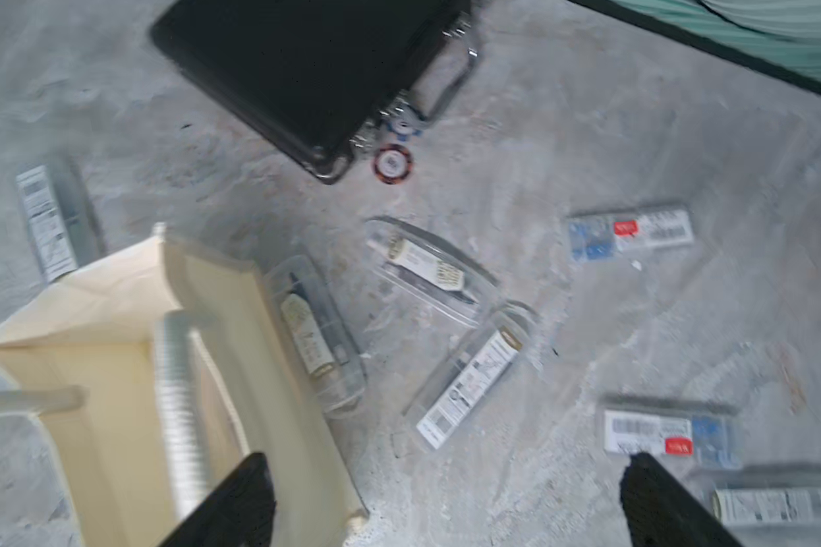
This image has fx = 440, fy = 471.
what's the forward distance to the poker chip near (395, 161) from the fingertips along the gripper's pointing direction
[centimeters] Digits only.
36.9
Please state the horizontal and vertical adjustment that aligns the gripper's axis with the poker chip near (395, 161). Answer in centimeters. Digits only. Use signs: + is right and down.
-4.4, 5.7
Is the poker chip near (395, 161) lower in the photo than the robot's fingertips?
no
